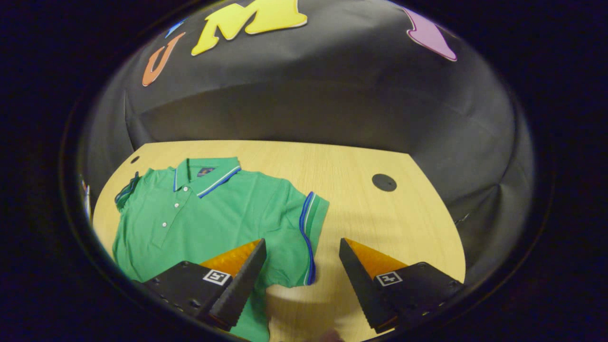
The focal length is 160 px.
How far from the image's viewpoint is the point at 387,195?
24.0 centimetres

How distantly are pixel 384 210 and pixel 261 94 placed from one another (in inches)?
14.48

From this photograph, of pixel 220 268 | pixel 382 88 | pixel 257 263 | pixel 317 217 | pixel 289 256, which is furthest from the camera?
pixel 382 88

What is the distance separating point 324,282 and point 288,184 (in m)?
0.179

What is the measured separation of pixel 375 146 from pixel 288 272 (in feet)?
1.277

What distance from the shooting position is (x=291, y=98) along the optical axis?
30.4 centimetres

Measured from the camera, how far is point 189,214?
0.185m

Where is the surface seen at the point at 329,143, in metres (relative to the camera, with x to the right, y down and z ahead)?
(0.068, -0.097, 0.393)

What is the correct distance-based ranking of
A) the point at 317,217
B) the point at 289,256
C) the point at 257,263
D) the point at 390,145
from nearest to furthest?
the point at 257,263 → the point at 289,256 → the point at 317,217 → the point at 390,145

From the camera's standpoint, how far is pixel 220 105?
1.045 ft

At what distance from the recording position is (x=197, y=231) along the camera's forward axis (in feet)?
0.530

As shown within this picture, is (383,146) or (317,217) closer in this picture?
(317,217)

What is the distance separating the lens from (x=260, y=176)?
26.7 cm

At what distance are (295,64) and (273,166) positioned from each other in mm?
258

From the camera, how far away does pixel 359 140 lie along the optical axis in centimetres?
37.6

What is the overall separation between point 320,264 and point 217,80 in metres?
0.470

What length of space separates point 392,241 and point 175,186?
0.395 meters

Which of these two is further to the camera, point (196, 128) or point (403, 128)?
point (196, 128)

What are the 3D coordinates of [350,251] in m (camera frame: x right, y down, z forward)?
(0.041, 0.077, 0.115)

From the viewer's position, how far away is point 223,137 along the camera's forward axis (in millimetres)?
399

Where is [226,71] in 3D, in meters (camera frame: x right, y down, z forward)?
(-0.190, -0.289, 0.246)

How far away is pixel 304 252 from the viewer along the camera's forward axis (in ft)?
0.513

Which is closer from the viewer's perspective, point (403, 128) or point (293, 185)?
point (293, 185)
